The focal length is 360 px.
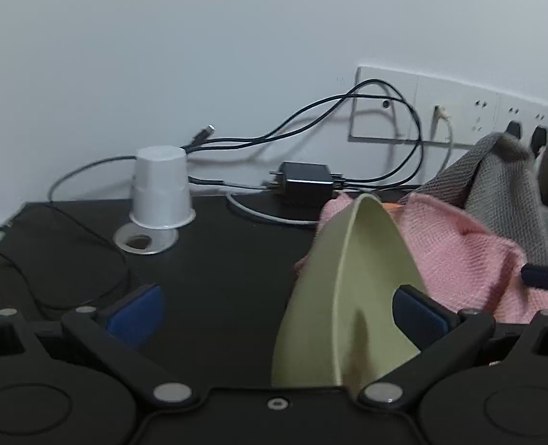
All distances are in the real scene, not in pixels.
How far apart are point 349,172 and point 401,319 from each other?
0.372 metres

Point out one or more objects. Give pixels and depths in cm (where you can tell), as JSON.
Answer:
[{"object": "grey cloth", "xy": [499, 187], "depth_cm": 31.0}, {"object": "black table", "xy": [229, 264], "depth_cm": 31.0}, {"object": "charger", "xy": [306, 178], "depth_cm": 40.5}, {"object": "olive-green container", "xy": [325, 289]}, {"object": "upturned white cup", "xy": [161, 187], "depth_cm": 33.0}]

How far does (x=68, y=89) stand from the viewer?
34.6cm

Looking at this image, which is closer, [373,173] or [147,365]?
[147,365]

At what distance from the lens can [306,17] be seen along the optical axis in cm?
36.8

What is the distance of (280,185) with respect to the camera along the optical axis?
0.453m

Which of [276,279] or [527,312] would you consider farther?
[276,279]

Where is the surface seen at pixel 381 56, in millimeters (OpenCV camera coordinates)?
(138, -211, 409)

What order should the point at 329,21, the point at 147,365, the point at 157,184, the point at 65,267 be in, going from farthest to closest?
the point at 329,21, the point at 157,184, the point at 65,267, the point at 147,365

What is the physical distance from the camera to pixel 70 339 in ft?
0.266

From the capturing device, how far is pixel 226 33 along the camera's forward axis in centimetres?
36.1

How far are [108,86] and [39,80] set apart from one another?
90mm

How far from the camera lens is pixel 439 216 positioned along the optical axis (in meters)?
0.249

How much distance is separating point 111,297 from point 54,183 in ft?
0.753

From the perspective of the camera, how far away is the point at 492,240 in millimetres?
244

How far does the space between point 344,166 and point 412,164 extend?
106 mm

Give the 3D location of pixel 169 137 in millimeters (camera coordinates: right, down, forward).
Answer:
(-124, -99, 403)

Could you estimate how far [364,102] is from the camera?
1.414ft
